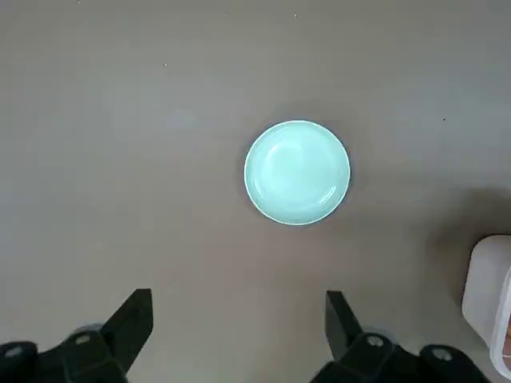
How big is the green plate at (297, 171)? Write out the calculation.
Actual size ~ 20.5 cm
Opposite edges: (243, 173), (350, 173)
Apparent size = 350 - 243 = 107 px
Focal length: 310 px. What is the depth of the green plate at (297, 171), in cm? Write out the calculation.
Distance = focal length * actual size / apparent size = 310 * 20.5 / 107 = 59.4 cm
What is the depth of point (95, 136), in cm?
63.4
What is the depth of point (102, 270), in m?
0.683
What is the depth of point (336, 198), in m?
0.600
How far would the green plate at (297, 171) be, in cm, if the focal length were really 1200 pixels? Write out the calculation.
Distance = focal length * actual size / apparent size = 1200 * 20.5 / 107 = 229.9 cm
